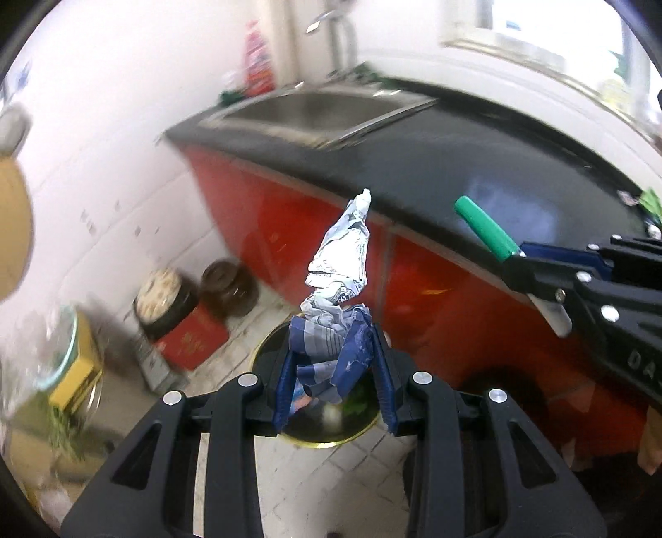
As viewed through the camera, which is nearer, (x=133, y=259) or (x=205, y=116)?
(x=205, y=116)

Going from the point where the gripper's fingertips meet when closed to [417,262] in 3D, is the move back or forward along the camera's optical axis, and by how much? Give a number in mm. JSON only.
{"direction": "forward", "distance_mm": 196}

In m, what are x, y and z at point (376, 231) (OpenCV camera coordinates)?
(0.062, -0.051, 0.345)

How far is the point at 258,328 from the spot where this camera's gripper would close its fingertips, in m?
0.939

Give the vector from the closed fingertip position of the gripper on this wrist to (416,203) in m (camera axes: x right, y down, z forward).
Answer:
(0.083, -0.099, 0.104)

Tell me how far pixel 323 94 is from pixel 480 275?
650 millimetres

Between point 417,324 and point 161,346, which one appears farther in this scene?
point 161,346

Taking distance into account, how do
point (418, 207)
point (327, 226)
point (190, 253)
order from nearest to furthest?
point (418, 207) < point (327, 226) < point (190, 253)

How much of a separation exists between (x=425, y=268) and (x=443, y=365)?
252 mm

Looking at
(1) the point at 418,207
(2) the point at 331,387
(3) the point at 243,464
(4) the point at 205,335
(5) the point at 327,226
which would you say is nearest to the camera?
(3) the point at 243,464

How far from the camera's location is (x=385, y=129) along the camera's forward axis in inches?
14.42

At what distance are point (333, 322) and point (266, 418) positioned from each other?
1.94 inches

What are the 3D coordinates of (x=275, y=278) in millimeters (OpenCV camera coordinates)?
(-184, 31, 815)

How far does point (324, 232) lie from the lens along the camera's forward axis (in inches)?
17.18

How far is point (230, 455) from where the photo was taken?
0.045 m

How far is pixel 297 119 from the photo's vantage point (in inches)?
26.88

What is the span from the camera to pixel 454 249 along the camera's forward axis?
0.217m

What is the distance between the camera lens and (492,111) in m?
0.445

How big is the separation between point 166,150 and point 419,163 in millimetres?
802

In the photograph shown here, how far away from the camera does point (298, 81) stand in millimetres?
719

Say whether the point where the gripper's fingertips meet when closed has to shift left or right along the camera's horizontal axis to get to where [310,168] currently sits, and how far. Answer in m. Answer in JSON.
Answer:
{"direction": "left", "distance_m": 0.025}

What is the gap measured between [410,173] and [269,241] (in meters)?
0.451

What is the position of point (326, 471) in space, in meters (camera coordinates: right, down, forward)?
(-0.016, 0.650, 0.627)

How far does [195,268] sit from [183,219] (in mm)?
242

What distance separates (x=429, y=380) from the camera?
75 mm

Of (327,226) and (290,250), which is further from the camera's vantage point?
(290,250)

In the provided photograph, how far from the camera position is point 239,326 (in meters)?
1.004
